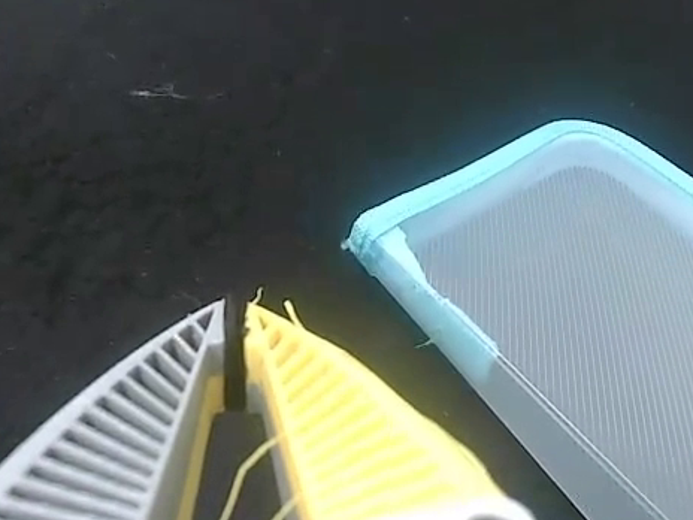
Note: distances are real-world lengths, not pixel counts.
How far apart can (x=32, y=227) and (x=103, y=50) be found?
0.110 m

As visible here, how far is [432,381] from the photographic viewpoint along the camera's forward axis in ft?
0.746

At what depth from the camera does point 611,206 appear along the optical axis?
28.0 centimetres

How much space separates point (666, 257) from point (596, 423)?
0.080 m

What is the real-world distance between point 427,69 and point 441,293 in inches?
5.20

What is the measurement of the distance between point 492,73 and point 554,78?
0.097ft

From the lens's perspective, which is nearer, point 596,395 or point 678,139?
point 596,395

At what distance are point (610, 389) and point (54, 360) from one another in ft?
0.592

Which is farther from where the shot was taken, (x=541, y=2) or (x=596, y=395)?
(x=541, y=2)

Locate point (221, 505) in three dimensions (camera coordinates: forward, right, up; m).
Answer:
(0.197, -0.036, -0.070)

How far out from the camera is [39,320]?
0.739ft

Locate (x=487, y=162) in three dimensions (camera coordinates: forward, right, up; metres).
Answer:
(0.285, 0.058, 0.041)

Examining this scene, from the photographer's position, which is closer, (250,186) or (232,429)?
(232,429)

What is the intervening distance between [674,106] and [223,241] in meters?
0.219

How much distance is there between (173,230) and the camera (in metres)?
0.253

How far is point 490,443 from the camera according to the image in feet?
0.711

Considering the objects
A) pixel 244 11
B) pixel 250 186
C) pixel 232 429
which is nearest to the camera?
pixel 232 429

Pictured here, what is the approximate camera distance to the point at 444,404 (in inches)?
8.77

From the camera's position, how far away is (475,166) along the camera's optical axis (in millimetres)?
283

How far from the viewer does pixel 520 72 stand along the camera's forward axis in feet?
1.080

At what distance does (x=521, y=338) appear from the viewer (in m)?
0.238

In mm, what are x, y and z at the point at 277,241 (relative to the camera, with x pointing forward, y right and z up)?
(255, -26, 7)

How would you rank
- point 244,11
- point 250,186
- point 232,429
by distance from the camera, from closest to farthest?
point 232,429 → point 250,186 → point 244,11
